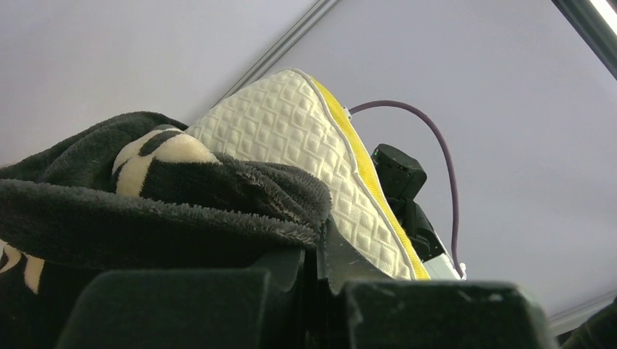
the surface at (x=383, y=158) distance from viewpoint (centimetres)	37.9
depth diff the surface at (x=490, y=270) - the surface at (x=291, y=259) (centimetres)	73.7
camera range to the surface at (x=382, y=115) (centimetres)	83.2
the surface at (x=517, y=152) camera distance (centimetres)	75.9
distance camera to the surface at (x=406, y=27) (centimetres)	77.6
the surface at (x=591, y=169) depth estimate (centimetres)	72.4
